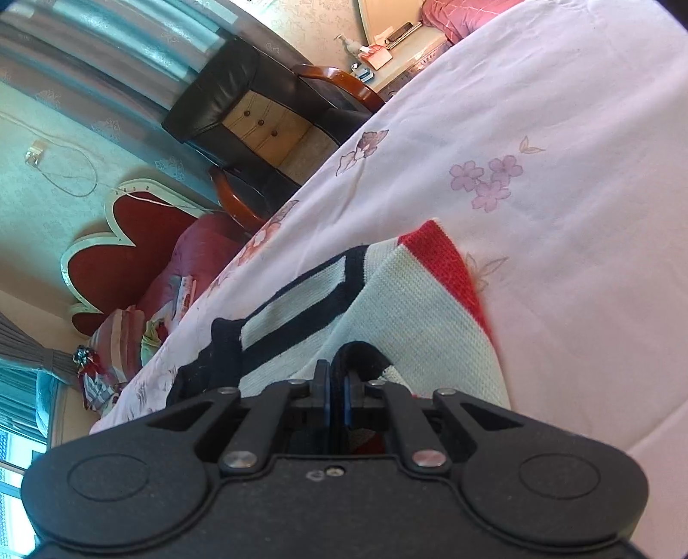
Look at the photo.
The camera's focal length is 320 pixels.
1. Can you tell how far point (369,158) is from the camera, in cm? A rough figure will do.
22 cm from the camera.
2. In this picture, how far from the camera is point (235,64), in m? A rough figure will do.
It's about 0.84 m away.
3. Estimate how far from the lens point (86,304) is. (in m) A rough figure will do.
Estimated at 1.54 m.
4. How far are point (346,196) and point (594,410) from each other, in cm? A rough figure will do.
It's about 20 cm.
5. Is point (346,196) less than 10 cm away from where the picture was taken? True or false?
False.
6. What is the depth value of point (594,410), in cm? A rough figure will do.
Roughly 9 cm.
